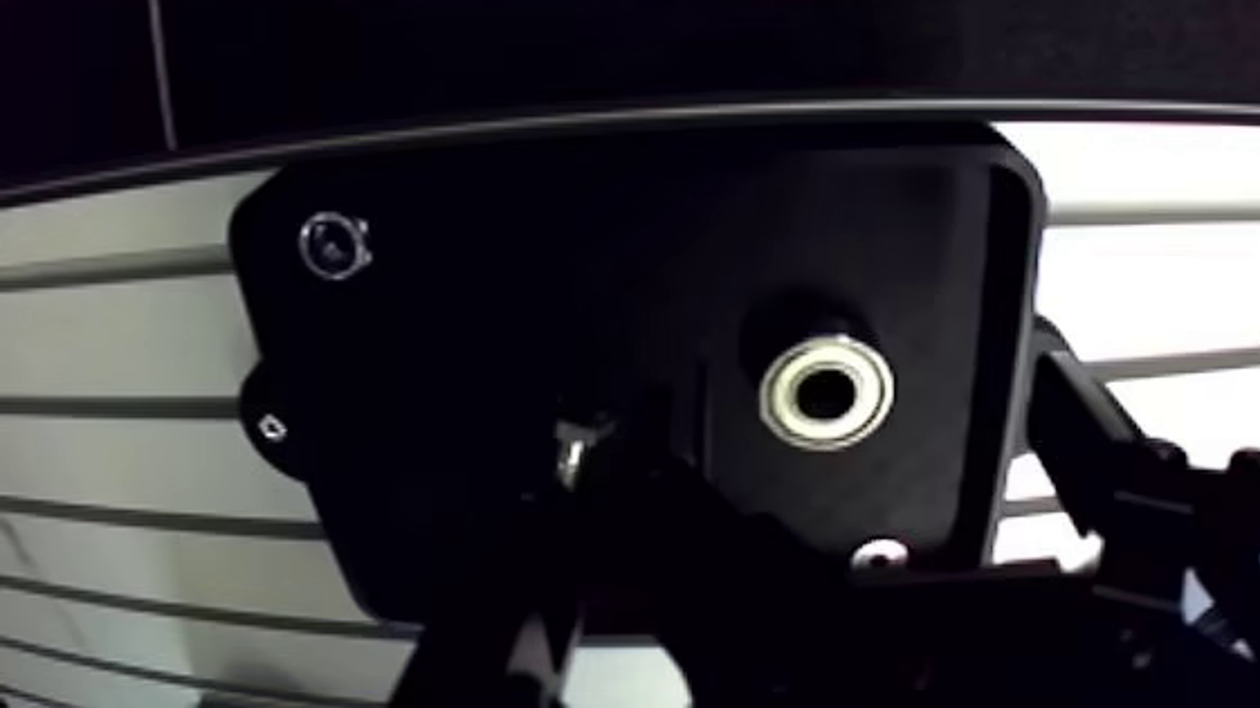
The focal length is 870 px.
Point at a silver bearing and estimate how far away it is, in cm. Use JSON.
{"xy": [825, 383], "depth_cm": 22.4}
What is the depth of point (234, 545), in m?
0.263
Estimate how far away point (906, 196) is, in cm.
20.0
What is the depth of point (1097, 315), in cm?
22.6
